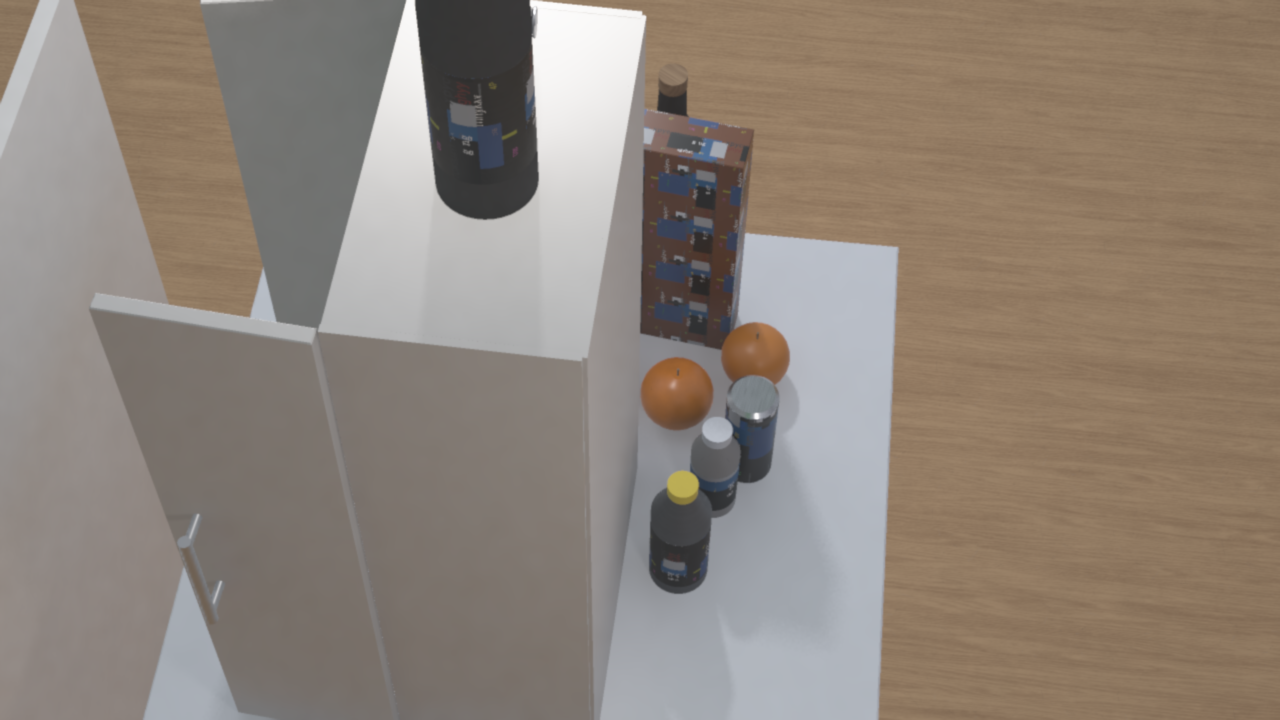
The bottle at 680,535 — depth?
1.94 meters
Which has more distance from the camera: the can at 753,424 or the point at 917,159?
the point at 917,159
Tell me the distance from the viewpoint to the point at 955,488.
2.88 meters
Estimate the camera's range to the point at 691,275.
2.11 meters
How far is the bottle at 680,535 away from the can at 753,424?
0.15 meters
